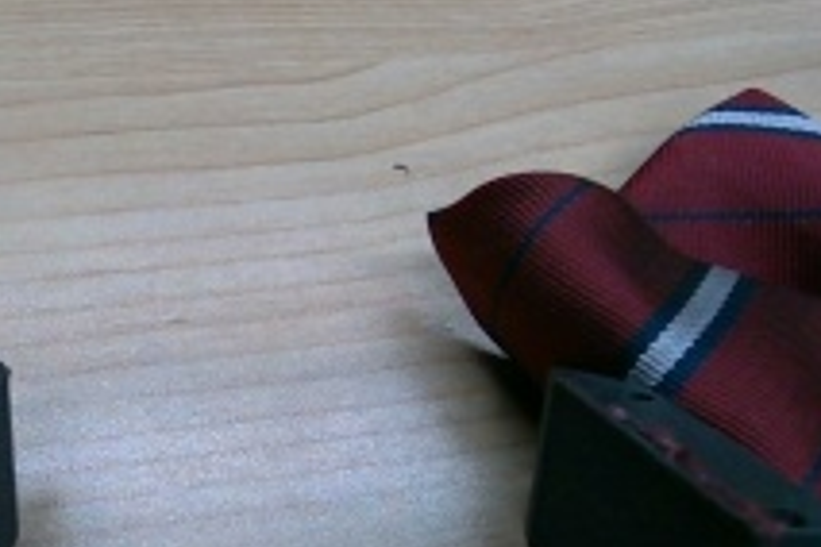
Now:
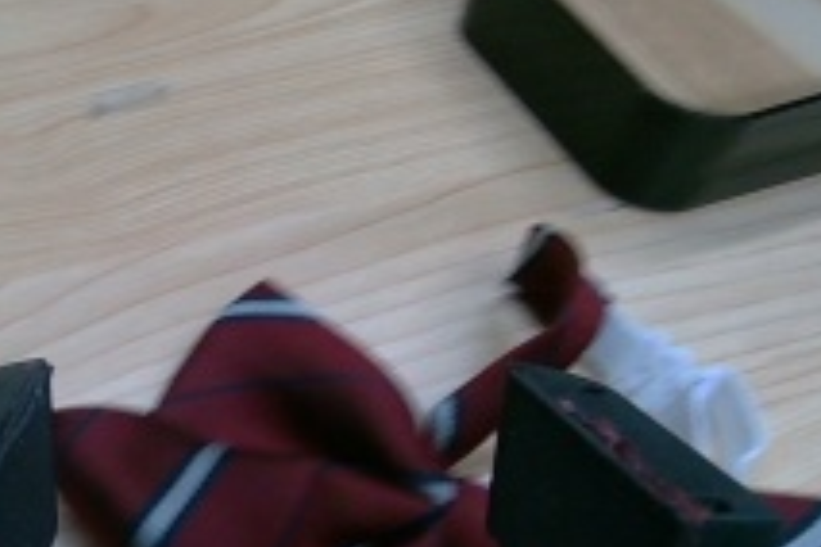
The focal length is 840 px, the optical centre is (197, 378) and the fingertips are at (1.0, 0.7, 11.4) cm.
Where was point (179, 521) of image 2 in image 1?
[698, 350]
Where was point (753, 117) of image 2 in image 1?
out of view
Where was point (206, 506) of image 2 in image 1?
[732, 338]
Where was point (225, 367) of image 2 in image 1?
[707, 189]
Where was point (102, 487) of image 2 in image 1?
[586, 291]
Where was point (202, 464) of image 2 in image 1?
[716, 286]
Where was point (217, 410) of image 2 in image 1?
[709, 236]
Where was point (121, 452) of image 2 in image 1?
[611, 250]
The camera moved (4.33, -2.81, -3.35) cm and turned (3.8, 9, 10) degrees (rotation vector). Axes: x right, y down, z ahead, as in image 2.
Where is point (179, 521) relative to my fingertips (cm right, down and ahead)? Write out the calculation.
Match in image 1: (698, 350)
Lens distortion: small
Without the rotation = (698, 350) rotated by (-3.8, -9, -10) degrees = (526, 337)
Shift in x = 526 - 179 = 347 px
Pixels from centre = 526 - 197 = 329 px
Depth = (focal length * move right - pixels from centre * move ahead) / shift = (840 * 4.33 - 329 * (-3.35)) / 347 = (3637.2 - (-1102.15)) / 347 = 4739.35 / 347 = 13.7 cm
Right of the camera = (x - centre x) * depth / focal length = (179 - 197) * 13.7 / 840 = -0.3 cm
Down from the camera = (y - centre y) * depth / focal length = (521 - 378) * 13.7 / 840 = 2.3 cm
From the fingertips = (right, down, depth) - fingertips = (-0.3, 2.3, 13.7) - (1.0, 0.7, 11.4) = (-1.3, 1.6, 2.3) cm
Would the fingertips close on that exact spot? no
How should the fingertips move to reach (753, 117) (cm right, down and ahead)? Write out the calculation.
Match in image 1: out of view, so can't triangulate
Depth by eye ≈ 18.7 cm
Right of the camera ≈ 12.5 cm
Down from the camera ≈ -5.9 cm
From the fingertips = (right, down, depth) - fingertips = (12.5, -5.9, 18.7) - (1.0, 0.7, 11.4) = (11.5, -6.6, 7.3) cm
Would the fingertips close on that exact spot? no
